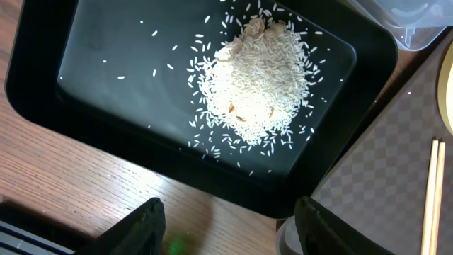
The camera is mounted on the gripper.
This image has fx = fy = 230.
**Question:** The black tray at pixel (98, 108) - right of the hand or not?
a: Yes
b: No
**Answer:** b

**Question:** What forward distance along the tool axis separates the fingertips from the black tray?
a: 19.6 centimeters
b: 9.5 centimeters
c: 28.2 centimeters
d: 13.6 centimeters
**Answer:** d

